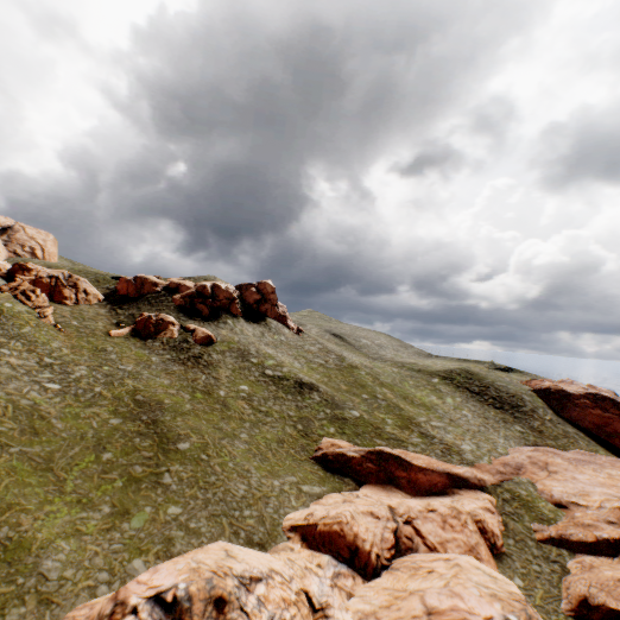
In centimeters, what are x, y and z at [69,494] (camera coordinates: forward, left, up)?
(2505, 1676, -1293)

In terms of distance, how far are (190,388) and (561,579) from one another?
125ft

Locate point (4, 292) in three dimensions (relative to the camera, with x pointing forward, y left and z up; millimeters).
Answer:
(46212, 39352, 2023)

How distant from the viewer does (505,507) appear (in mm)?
37954

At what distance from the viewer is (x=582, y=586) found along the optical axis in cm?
2950

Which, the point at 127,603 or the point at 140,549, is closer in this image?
the point at 127,603

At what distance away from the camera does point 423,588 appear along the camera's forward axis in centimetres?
2277

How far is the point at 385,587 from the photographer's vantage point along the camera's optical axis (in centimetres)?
2411

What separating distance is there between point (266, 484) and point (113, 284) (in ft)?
172

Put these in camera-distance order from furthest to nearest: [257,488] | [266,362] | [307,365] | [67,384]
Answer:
[307,365]
[266,362]
[67,384]
[257,488]

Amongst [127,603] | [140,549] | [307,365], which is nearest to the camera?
[127,603]

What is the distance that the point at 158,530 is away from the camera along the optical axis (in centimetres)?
2462

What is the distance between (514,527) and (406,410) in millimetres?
19924

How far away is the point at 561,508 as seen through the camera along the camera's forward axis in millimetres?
39723

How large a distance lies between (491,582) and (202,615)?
56.1 ft

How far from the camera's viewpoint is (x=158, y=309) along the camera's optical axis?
5948 cm

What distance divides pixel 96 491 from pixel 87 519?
2645mm

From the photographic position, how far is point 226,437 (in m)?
36.3

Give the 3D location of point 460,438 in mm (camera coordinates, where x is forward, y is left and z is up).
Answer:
(49771, -19008, -16722)

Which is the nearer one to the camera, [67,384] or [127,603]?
[127,603]

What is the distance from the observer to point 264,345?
61.0 m

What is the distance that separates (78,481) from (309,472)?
1964cm
